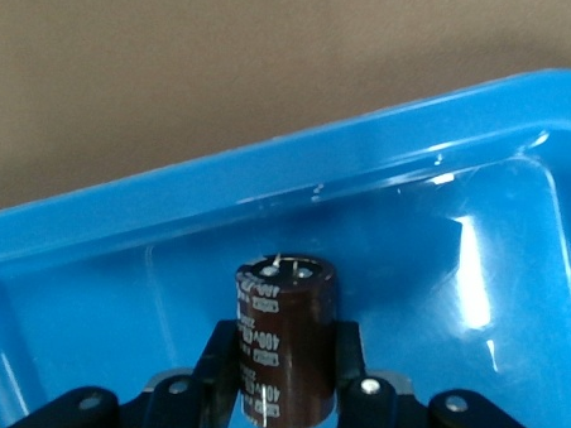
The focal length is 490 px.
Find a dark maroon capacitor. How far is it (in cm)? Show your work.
Location: (286, 291)
Opposite edges: (239, 343), (334, 343)
Size in the image = 334 − 239 = 95 px
Physical size ≈ 2.8 cm
Distance from the camera = focal length × physical size / size in the image = 490 × 2.8 / 95 = 14.4 cm
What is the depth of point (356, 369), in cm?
13.0
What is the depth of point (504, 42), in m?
0.146
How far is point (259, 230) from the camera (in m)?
0.160
